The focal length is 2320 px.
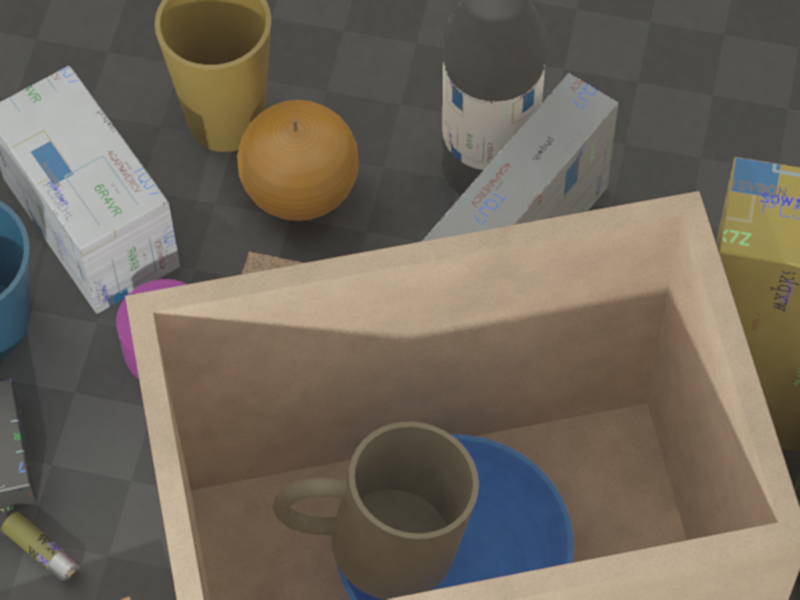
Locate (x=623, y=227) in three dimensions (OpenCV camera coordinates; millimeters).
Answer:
(115, -37, 1192)

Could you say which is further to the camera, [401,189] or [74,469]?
[401,189]

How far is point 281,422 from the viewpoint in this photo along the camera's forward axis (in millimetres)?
1305

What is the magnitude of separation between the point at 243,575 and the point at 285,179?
0.241 meters

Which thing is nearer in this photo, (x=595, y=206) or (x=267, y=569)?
(x=267, y=569)

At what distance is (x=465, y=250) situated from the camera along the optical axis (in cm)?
118.4

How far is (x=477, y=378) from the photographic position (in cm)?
130.8

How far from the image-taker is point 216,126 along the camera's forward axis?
1444 millimetres

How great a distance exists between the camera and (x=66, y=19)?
1.527m

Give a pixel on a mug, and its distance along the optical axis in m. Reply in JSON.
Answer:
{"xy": [401, 495], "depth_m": 1.306}

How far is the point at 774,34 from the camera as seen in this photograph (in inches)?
59.67

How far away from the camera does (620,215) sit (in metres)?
1.193

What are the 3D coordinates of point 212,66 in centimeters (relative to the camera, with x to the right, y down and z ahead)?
(-11.2, -13.9, 137.8)

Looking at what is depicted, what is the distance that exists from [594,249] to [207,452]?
0.265 meters

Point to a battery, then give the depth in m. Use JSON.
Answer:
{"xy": [40, 547], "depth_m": 1.329}

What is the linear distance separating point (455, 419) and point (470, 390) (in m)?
0.035

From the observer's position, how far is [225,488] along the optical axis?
1358 mm

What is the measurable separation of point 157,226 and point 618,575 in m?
0.415
